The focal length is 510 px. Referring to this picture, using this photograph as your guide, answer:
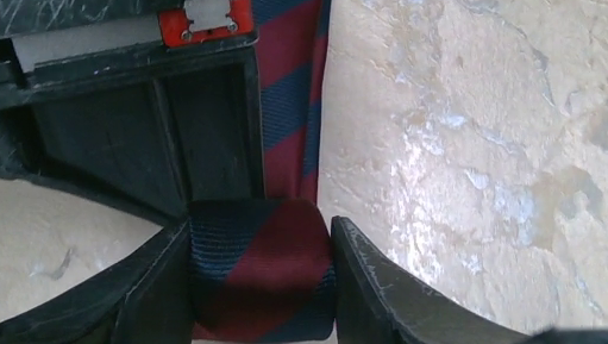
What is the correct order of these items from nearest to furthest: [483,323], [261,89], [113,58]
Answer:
1. [483,323]
2. [113,58]
3. [261,89]

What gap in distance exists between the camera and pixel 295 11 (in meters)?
0.199

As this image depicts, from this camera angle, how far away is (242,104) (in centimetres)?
13.0

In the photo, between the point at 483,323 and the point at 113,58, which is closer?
the point at 483,323

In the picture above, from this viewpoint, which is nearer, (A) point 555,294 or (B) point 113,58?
(B) point 113,58

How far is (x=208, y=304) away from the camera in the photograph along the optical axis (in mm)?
124

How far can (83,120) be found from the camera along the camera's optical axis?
0.411 feet

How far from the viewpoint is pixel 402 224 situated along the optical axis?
19.6 cm

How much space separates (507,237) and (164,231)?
0.135m

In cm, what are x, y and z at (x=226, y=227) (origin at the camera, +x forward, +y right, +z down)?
(13.1, -2.0, 1.4)

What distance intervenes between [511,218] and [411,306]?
0.133 m

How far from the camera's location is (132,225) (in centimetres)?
18.3

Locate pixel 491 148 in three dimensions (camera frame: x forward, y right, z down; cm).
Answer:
(20.8, 7.5, -1.0)

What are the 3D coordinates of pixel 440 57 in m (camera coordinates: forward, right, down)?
(0.214, 0.057, -0.048)

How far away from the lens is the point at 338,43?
0.209m

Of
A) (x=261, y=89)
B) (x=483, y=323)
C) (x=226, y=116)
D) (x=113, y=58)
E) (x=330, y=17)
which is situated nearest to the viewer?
(x=483, y=323)

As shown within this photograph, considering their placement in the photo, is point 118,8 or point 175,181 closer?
point 118,8

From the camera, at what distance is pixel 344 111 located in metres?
0.204

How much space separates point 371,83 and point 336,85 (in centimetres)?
1.5

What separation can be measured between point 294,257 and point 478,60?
0.138m

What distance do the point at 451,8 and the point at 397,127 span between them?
0.201 feet

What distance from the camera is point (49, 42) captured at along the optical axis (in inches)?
3.88

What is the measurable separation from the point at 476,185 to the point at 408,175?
0.027m
